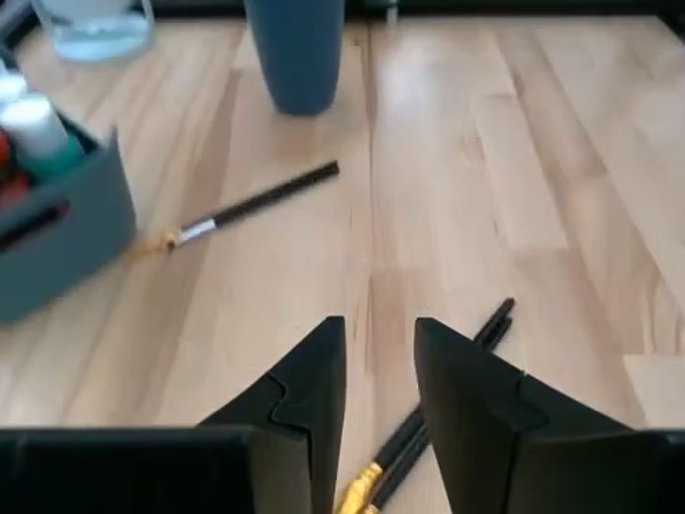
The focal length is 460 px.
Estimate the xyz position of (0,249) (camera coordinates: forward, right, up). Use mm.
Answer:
(241, -181, 4)

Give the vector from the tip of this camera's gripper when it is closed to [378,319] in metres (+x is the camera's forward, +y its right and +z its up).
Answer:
(0.168, 0.012, -0.017)

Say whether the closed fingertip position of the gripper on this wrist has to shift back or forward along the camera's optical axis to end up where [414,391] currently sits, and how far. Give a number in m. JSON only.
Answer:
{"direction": "forward", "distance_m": 0.139}

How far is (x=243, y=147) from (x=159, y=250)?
12.1cm

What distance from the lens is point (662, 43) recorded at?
19.23 inches

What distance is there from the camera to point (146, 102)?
436 mm

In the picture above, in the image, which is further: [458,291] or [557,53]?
[557,53]

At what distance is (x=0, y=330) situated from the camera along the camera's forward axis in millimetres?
276

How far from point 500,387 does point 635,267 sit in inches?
11.16

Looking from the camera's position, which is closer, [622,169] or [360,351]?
[360,351]

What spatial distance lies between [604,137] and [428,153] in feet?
0.494

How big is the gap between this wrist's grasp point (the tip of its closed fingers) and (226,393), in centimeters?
16.6

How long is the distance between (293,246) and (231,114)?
0.567ft

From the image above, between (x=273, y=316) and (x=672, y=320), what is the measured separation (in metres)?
0.239

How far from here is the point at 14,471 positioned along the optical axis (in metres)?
0.035

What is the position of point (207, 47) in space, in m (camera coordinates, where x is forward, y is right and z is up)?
(0.502, -0.147, 0.228)

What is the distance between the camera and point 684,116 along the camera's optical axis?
1.329 ft

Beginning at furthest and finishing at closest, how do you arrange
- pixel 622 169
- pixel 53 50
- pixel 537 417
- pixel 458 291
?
pixel 53 50
pixel 622 169
pixel 458 291
pixel 537 417

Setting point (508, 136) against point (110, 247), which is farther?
point (508, 136)

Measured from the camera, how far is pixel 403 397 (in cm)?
24.6

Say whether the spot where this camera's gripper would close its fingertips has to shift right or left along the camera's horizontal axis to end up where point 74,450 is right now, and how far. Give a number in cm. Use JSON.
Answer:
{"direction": "left", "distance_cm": 3.0}

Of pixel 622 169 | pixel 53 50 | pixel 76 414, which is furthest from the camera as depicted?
pixel 53 50

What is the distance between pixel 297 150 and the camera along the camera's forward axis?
38.3 centimetres

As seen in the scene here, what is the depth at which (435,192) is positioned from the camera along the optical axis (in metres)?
0.348

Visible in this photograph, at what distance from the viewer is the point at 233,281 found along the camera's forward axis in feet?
0.976

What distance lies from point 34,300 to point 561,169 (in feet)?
1.246

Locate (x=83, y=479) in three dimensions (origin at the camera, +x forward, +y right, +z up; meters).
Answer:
(0.035, -0.020, -0.017)
